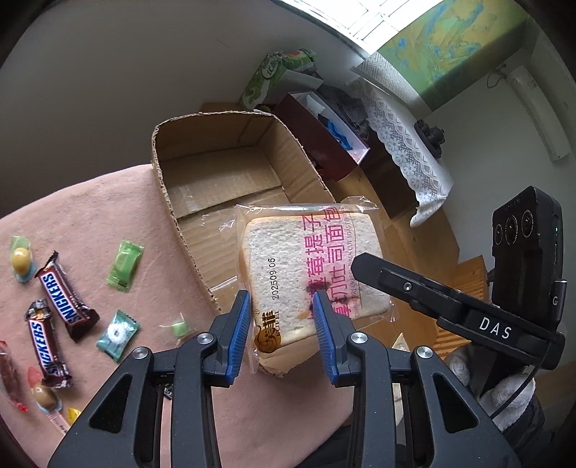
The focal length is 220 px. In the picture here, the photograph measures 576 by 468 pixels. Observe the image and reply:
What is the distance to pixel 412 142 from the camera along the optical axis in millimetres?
794

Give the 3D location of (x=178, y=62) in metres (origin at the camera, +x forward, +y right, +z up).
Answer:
(0.420, -0.298, 0.499)

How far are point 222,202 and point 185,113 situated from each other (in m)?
0.63

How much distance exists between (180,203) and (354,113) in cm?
87.8

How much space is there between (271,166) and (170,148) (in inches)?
5.68

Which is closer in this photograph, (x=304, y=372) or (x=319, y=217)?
(x=319, y=217)

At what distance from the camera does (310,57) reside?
0.53 metres

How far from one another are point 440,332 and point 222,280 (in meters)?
1.29

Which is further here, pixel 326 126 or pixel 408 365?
pixel 326 126

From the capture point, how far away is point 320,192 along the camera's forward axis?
0.27 meters

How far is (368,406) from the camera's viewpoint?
4.5 cm

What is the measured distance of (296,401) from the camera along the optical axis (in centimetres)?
20.9

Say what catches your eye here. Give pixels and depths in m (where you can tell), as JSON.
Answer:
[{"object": "pink tablecloth", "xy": [90, 205]}, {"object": "green carton", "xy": [274, 76], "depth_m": 0.569}]

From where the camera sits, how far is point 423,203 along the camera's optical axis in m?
0.84

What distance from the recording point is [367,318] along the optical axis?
0.14 m

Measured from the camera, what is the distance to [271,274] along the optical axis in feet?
0.38

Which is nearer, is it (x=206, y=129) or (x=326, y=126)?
(x=206, y=129)

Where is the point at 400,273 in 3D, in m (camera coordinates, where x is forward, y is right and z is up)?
(0.117, 0.069, -0.020)
